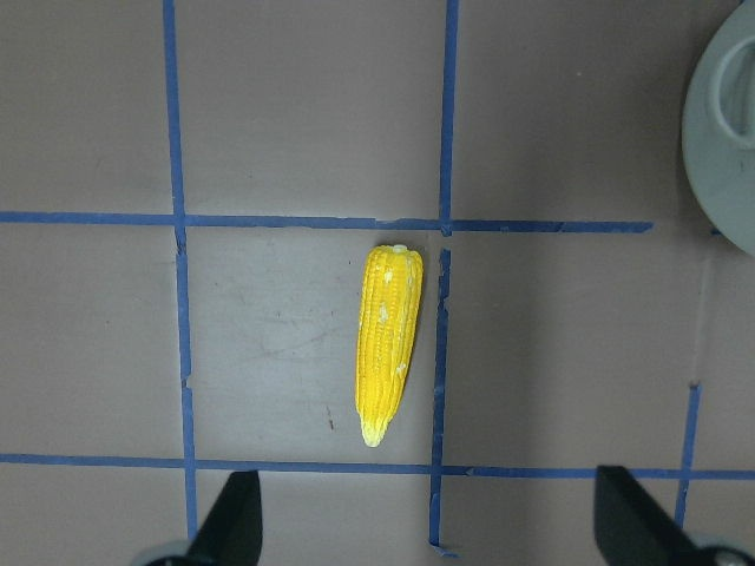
Question: How far in the gripper's pointing direction does the corn at pixel (389,342) lie beyond the fingertips (mm)?
Answer: 293mm.

Question: What's the sideways correction so the jaws line up with the corn at pixel (389,342) (mm)?
Answer: 7mm to the left.

